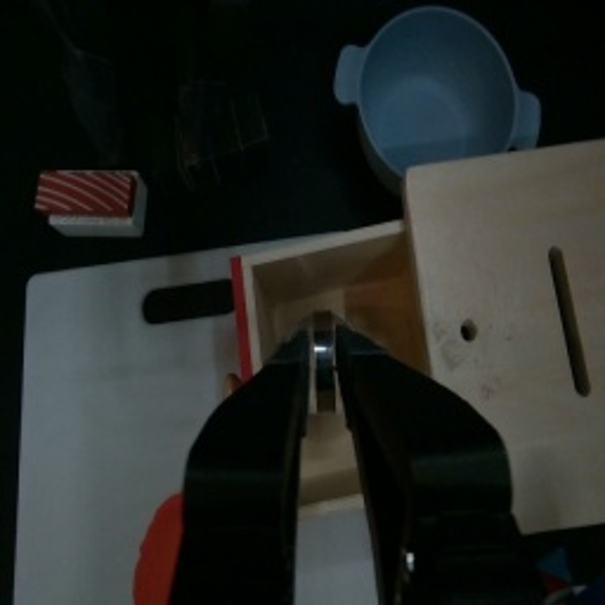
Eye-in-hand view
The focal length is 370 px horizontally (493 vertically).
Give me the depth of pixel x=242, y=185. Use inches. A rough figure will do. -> 13
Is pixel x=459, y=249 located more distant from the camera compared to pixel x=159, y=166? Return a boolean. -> False
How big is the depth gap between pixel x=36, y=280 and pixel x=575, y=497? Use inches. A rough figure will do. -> 5
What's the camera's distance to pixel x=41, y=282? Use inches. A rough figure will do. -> 12
